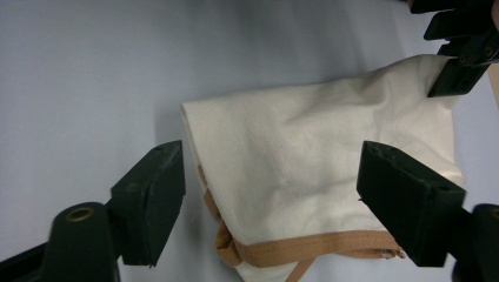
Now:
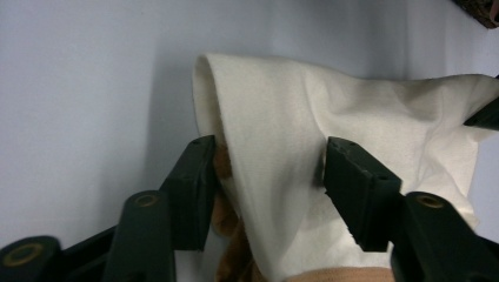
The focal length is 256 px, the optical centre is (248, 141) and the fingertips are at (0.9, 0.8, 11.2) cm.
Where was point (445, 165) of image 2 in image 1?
[420, 136]
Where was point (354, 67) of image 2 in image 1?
[308, 74]
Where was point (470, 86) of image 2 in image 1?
[413, 66]
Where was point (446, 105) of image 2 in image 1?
[395, 87]
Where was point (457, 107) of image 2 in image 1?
[409, 85]
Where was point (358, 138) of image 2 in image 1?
[317, 130]
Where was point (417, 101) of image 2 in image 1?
[369, 89]
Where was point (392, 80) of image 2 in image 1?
[346, 77]
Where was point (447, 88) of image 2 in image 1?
[392, 73]
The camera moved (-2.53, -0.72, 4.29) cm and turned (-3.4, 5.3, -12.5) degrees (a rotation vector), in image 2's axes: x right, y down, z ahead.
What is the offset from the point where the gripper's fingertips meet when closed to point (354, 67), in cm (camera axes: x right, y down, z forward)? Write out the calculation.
In image 1: (308, 74)
Lens distortion: small
Without the rotation = (308, 74) rotated by (3.4, -5.3, 12.5) degrees = (299, 71)
Parallax in x = 299 − 354 = -55 px
Pixels from centre = 299 − 248 = 51 px
Depth = (focal length × move right − pixels from centre × move ahead) ÷ parallax = (256 × (-2.53) − 51 × 4.29) ÷ (-55) = (-647.68 − 218.79) ÷ (-55) = -866.47 ÷ (-55) = 15.8 cm
Right of the camera = (x − centre x) × depth ÷ focal length = (354 − 248) × 15.8 ÷ 256 = 6.5 cm
Down from the camera = (y − centre y) × depth ÷ focal length = (67 − 141) × 15.8 ÷ 256 = -4.6 cm
From the fingertips = (right, down, depth) − fingertips = (6.5, -4.6, 15.8) − (0.9, 0.8, 11.2) = (5.6, -5.4, 4.6) cm
Would the fingertips close on that exact spot? no
